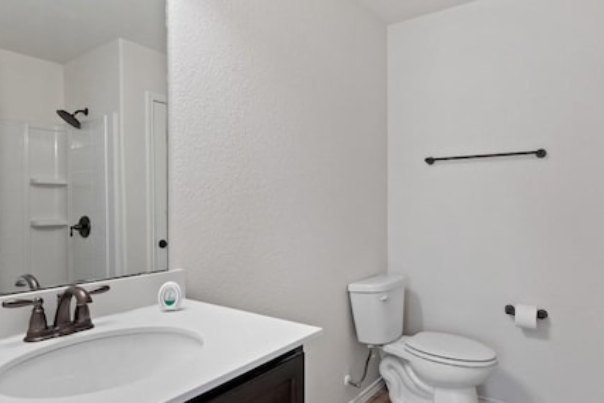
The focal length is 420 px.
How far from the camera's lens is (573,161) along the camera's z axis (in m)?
2.10

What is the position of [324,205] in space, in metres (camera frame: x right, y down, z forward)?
(0.11, 0.02, 2.09)

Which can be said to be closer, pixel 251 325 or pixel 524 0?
pixel 251 325

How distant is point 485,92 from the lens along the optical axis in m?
2.34

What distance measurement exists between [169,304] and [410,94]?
1.98 m

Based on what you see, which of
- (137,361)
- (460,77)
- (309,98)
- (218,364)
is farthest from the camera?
(460,77)

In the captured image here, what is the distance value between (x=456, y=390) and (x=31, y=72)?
2122 millimetres

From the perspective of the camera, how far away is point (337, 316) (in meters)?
2.16

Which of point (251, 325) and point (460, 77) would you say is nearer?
point (251, 325)

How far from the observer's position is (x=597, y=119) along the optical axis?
205 centimetres

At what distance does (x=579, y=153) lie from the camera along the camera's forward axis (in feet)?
6.86

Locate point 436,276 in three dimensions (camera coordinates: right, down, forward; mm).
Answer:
(801, 450, 2492)

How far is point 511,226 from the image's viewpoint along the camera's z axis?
2259 millimetres

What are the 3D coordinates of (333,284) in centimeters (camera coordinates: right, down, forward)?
(16, 43, 213)

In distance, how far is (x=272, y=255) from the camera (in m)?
1.76

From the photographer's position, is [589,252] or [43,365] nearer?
[43,365]

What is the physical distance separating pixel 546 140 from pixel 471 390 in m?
1.32

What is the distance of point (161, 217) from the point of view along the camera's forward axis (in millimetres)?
1350

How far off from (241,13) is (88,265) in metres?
1.09

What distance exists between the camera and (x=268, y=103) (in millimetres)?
1770

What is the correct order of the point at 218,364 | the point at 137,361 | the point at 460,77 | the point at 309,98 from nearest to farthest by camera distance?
the point at 218,364 → the point at 137,361 → the point at 309,98 → the point at 460,77

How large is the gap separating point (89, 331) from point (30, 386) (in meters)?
0.17

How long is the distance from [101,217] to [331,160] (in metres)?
1.23
